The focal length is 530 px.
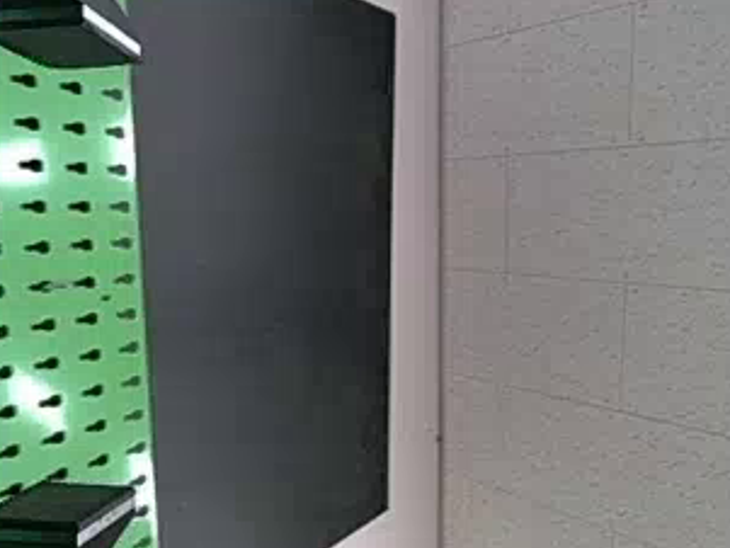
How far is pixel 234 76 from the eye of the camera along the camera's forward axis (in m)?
0.892

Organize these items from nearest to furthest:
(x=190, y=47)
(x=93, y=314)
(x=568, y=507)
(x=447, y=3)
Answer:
1. (x=93, y=314)
2. (x=190, y=47)
3. (x=568, y=507)
4. (x=447, y=3)

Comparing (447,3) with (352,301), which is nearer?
(352,301)

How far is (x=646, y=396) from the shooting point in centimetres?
110.0

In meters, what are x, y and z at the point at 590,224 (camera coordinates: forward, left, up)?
(1.143, -0.507, 0.112)

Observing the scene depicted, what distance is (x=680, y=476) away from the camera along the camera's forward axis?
1.067 meters

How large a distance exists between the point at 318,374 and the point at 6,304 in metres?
0.594

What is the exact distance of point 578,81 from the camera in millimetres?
1130

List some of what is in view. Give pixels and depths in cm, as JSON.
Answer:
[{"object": "dark gray panel", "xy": [260, 270], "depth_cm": 97.2}, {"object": "green pegboard", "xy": [15, 270], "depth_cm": 64.5}]

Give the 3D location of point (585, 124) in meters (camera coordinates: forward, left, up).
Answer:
(1.128, -0.491, 0.331)

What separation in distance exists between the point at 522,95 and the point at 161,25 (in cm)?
80.5

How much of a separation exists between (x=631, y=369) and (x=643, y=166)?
441 millimetres

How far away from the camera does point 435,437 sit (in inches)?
58.73

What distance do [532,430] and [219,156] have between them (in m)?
0.982

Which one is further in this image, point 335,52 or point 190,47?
point 335,52

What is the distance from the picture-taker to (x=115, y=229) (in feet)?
2.370

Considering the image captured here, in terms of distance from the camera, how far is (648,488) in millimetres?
1115

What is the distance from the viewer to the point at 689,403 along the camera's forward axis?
1.041m
